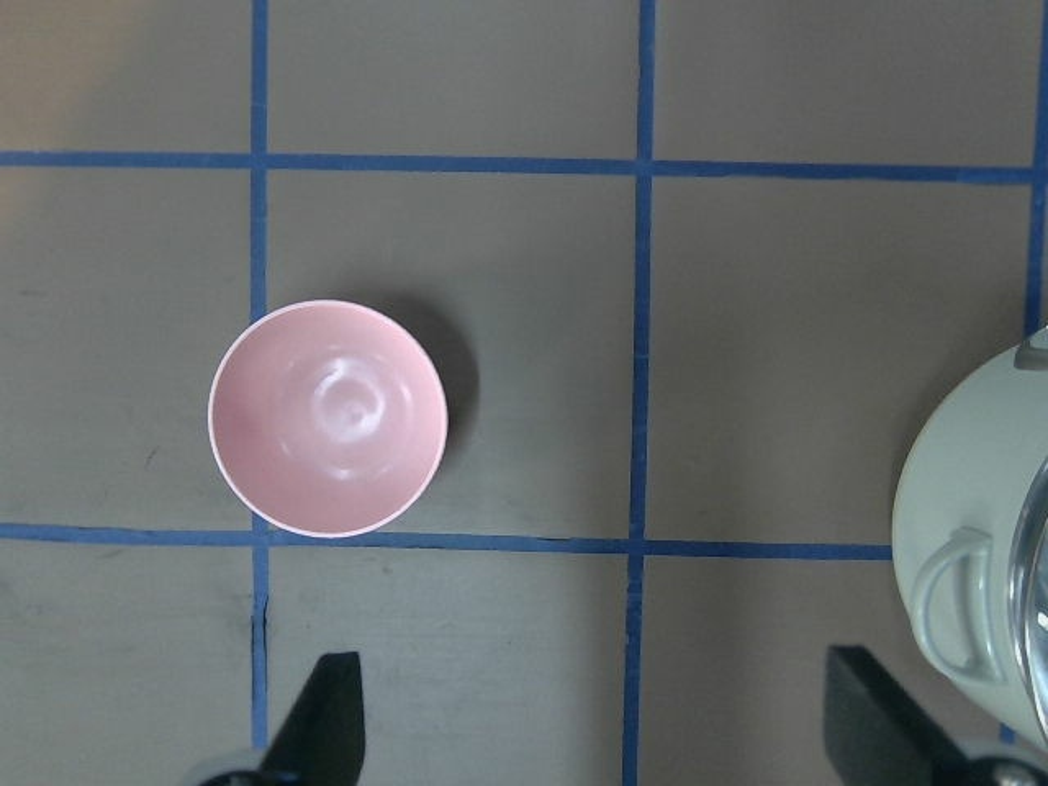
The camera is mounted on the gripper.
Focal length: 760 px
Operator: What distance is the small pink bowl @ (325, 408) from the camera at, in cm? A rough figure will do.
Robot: approximately 47 centimetres
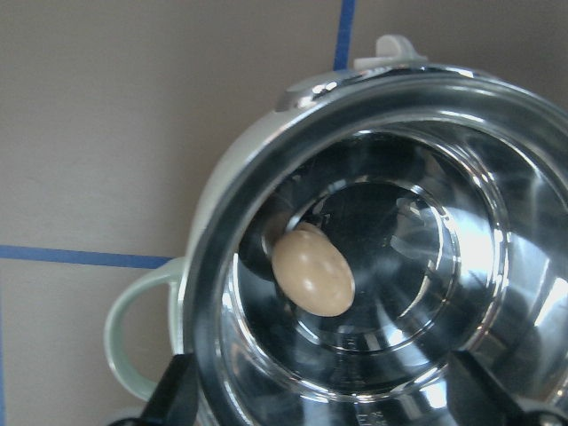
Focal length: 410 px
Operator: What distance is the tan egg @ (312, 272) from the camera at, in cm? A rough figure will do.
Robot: approximately 24 centimetres
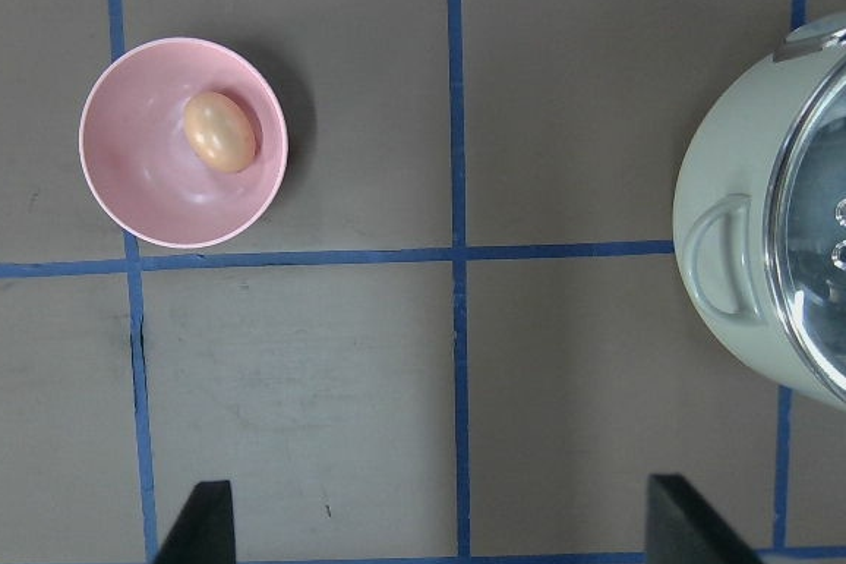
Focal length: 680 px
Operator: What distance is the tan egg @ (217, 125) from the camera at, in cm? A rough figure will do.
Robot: approximately 45 centimetres
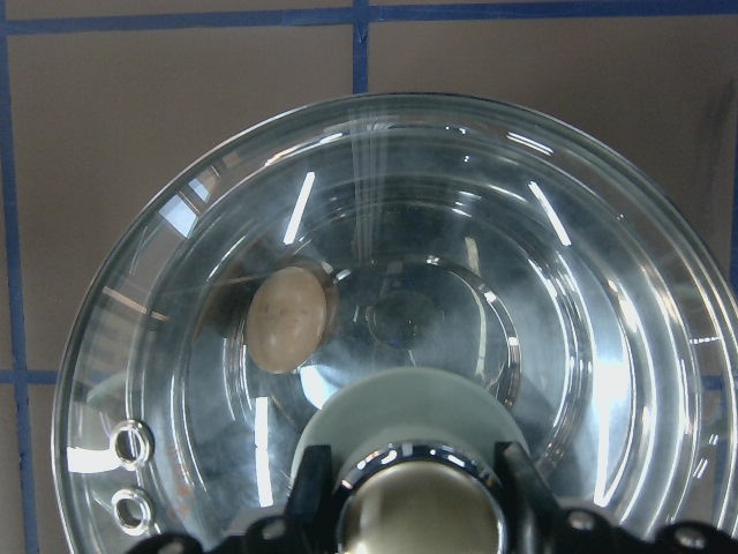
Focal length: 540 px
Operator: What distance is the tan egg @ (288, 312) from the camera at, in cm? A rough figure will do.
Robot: approximately 27 centimetres
